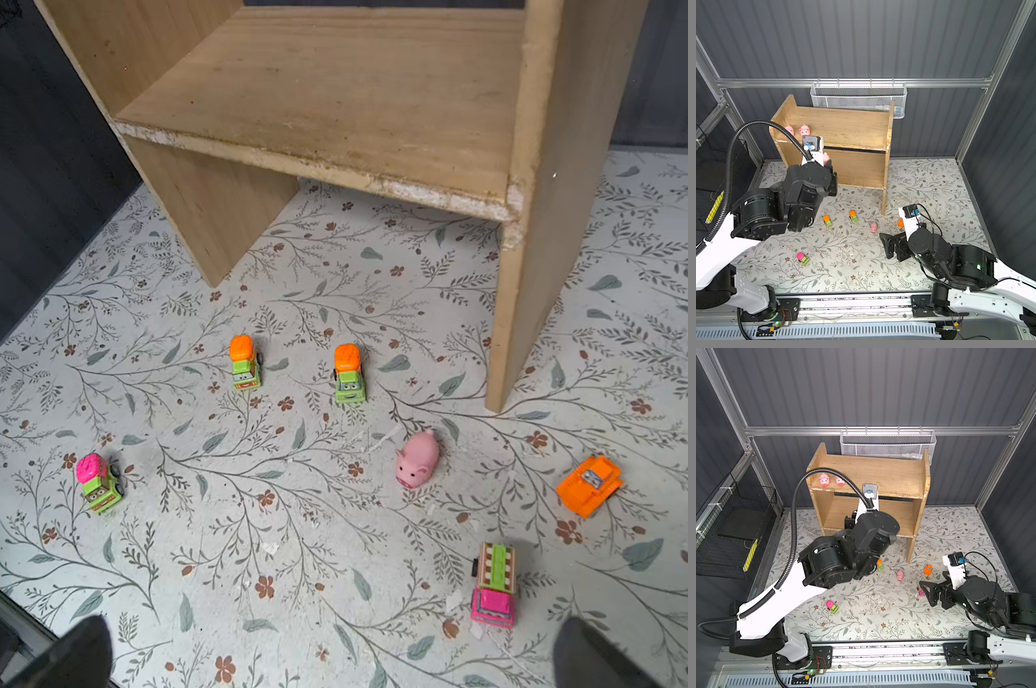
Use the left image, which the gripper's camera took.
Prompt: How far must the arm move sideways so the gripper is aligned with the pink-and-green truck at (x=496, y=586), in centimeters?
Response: 11.8 centimeters right

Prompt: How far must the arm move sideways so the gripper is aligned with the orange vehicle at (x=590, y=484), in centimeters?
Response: 19.9 centimeters right

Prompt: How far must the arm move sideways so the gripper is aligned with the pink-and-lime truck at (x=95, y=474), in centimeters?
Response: 23.1 centimeters left

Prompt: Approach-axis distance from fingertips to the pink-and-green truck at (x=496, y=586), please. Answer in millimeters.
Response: Around 157 millimeters

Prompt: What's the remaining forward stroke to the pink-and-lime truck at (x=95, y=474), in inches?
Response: Around 11.8 inches

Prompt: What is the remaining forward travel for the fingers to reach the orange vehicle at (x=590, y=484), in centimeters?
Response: Around 20.8 centimeters

